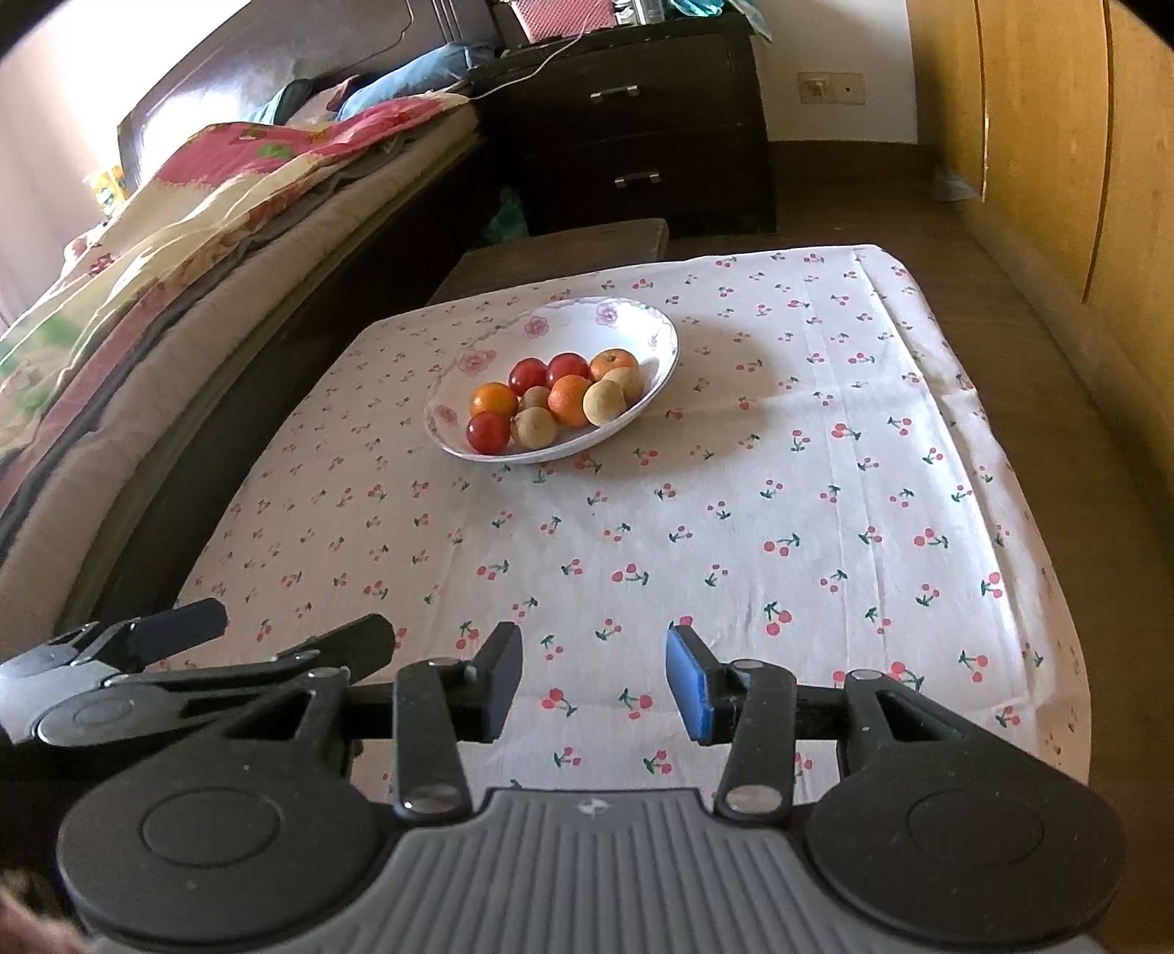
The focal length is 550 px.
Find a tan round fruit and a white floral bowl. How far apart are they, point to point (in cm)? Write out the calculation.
Tan round fruit: pixel (605, 402), depth ≈ 32.5 cm
White floral bowl: pixel (585, 326), depth ≈ 42.9 cm
Difference in the image plane ≈ 8.6 cm
Depth difference = 42.9 − 32.5 = 10.4 cm
Distance = √(difference in the image plane² + depth difference²) = √(8.6² + 10.4²) = 13.5 cm
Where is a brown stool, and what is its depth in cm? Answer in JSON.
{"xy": [617, 243], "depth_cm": 58.4}
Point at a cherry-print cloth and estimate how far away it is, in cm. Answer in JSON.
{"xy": [817, 498], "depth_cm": 28.5}
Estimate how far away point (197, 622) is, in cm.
20.4
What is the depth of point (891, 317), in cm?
36.2
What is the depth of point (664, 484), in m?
0.321
